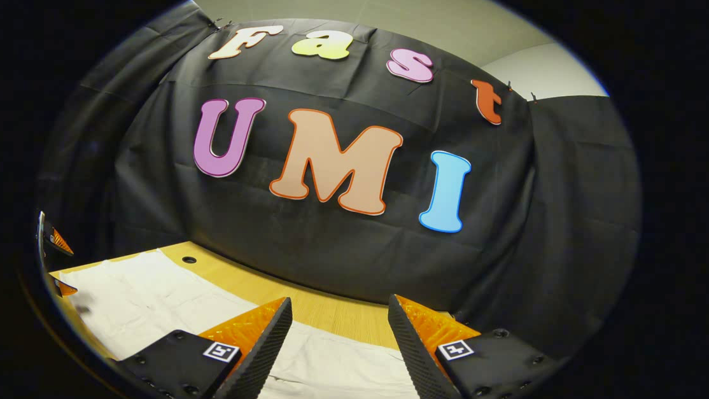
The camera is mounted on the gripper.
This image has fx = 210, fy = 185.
Estimate how far from the lens the spot at (282, 357) is. In metres, please. Round it.
0.24 m
Compared with the spot at (212, 342), is the spot at (290, 66) farther from the camera? True or false?
True
which one is more distant the spot at (353, 175) or the spot at (196, 291)
The spot at (353, 175)
